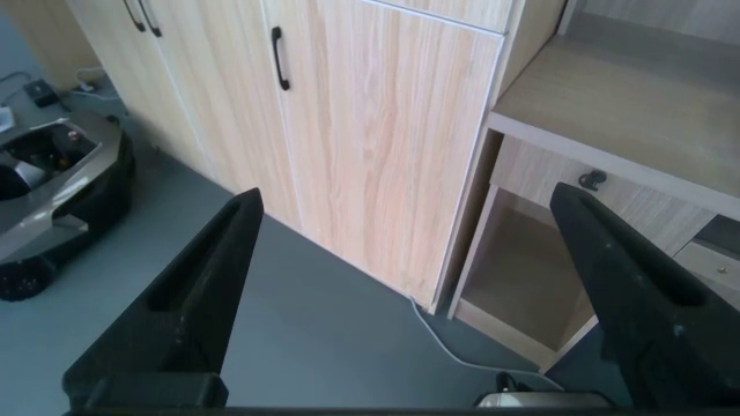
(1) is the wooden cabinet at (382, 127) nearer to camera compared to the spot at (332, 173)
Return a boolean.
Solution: true
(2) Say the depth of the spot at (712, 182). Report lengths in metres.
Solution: about 0.479 m
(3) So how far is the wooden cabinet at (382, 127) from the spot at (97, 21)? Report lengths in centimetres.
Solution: about 92.4 cm
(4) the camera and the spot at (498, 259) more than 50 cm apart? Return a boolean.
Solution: true
